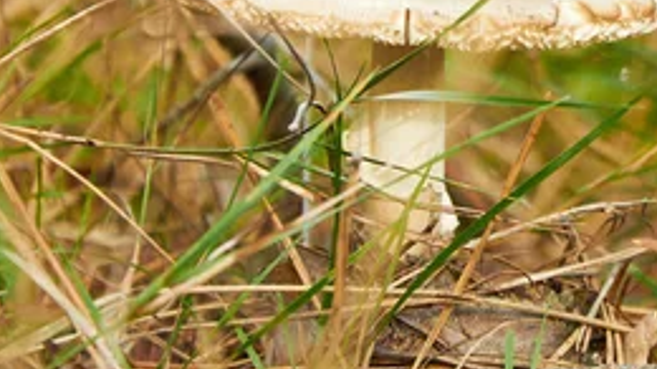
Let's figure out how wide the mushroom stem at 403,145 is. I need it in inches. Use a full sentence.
The mushroom stem at 403,145 has a width of 0.7 in.
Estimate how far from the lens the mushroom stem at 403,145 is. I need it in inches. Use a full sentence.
The mushroom stem at 403,145 has a depth from the camera of 14.9 in.
